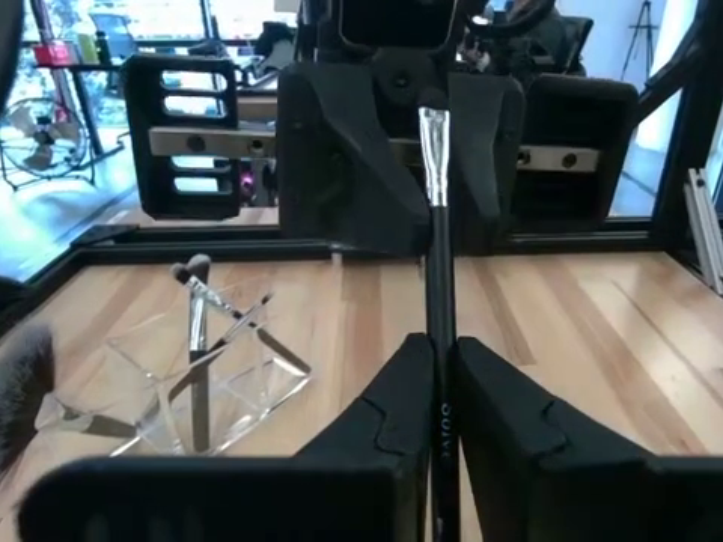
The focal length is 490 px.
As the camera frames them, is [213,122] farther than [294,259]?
No

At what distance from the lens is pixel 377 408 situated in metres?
0.071

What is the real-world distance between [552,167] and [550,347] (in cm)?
27.5

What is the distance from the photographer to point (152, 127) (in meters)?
0.176

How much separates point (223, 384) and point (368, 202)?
0.312 m

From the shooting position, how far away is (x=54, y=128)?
3.798 m

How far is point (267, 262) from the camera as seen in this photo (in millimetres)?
602

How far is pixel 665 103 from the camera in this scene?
534 mm

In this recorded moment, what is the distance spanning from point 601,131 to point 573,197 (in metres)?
0.028

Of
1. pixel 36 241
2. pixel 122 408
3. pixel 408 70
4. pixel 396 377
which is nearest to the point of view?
pixel 396 377

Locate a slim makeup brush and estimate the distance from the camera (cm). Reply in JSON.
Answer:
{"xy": [440, 258], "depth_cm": 10.7}

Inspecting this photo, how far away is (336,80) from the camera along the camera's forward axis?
0.156 m

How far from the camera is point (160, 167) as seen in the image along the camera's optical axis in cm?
18.3

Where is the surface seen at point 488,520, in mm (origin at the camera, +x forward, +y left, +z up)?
(78, -21, -41)

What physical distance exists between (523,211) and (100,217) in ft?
10.938

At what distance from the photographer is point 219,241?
2.065 feet

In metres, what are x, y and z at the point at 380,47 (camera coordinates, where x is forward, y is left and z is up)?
(0.185, -0.007, 0.085)

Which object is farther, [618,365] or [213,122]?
[618,365]
